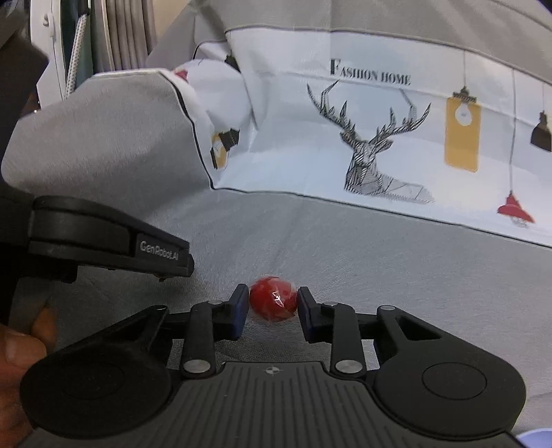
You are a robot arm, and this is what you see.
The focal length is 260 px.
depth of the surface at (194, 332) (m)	0.074
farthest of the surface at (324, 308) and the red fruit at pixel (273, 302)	red fruit at pixel (273, 302)
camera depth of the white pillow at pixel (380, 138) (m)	0.346
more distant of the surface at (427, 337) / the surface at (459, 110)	surface at (459, 110)
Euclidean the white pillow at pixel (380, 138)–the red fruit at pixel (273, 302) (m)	0.317
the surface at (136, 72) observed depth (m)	0.241
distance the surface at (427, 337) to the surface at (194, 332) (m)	0.075
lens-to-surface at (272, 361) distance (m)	0.158
